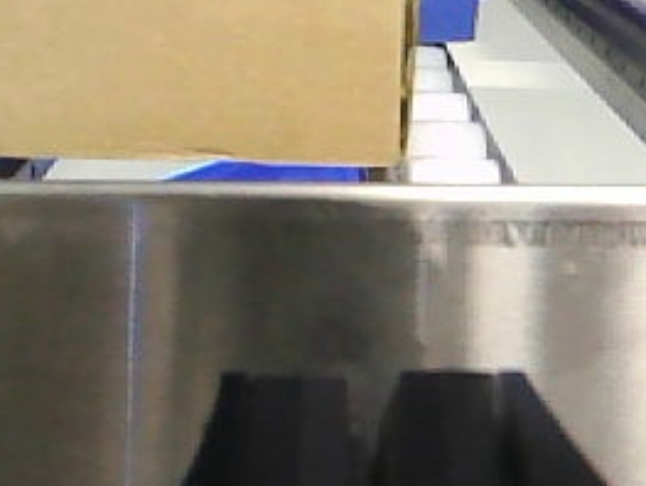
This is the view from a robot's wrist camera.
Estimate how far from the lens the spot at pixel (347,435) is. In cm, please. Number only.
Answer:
10.3
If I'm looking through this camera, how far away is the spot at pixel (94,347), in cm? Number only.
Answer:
20.9
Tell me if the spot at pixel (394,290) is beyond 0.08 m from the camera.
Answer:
Yes
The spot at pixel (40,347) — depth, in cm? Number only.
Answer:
20.9
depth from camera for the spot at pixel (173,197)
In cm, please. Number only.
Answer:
20.4
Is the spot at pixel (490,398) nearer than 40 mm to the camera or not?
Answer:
No
